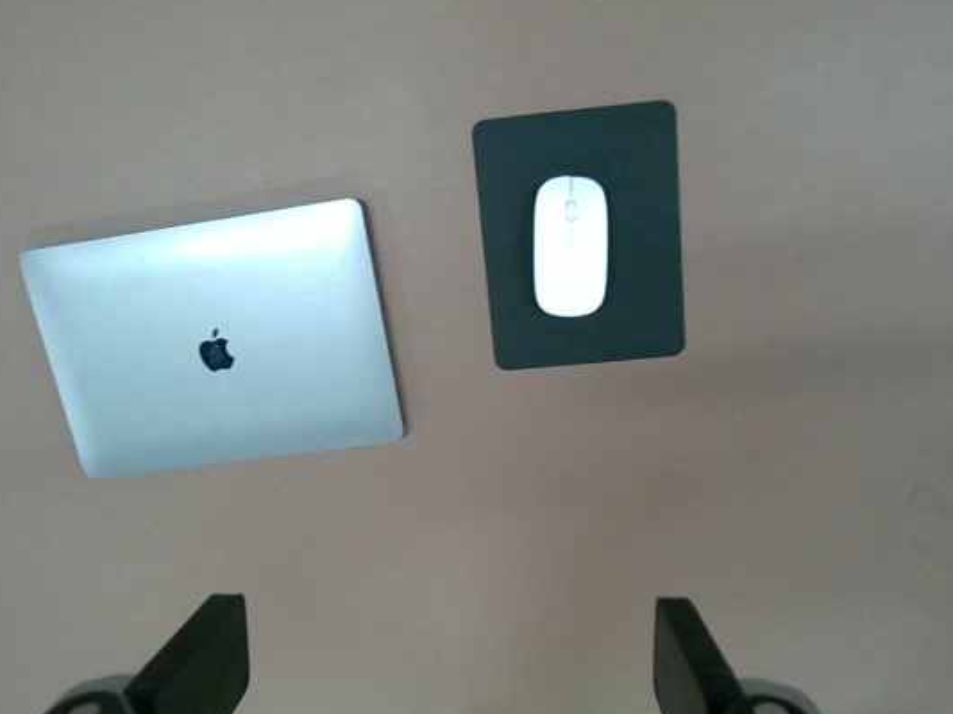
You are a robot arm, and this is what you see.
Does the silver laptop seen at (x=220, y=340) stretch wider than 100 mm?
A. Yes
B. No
A. Yes
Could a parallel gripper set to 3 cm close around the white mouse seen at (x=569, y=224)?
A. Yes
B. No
B. No
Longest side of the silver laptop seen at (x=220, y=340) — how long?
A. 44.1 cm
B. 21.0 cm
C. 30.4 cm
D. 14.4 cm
C. 30.4 cm
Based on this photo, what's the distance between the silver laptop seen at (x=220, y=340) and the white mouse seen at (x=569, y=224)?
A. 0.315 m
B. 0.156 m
A. 0.315 m
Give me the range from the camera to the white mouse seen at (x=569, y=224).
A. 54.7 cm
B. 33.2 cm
A. 54.7 cm
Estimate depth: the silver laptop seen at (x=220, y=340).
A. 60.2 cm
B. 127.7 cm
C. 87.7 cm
A. 60.2 cm
